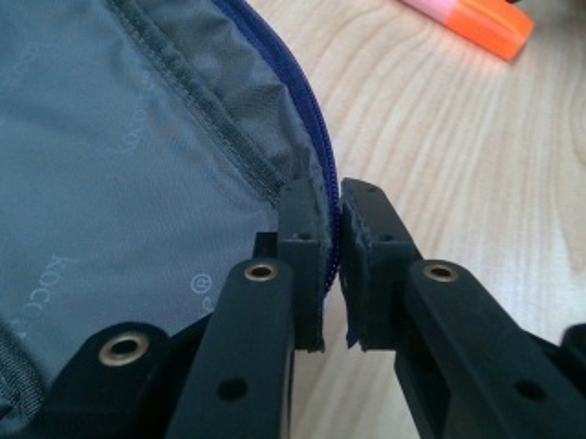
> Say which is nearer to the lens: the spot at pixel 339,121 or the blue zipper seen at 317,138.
the blue zipper seen at 317,138
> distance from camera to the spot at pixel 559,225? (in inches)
6.3 in
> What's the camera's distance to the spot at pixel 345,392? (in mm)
123 mm
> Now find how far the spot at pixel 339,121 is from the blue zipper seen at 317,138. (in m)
0.061 m
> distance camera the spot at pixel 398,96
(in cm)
18.1 cm
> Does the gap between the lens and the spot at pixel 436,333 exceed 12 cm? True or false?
false
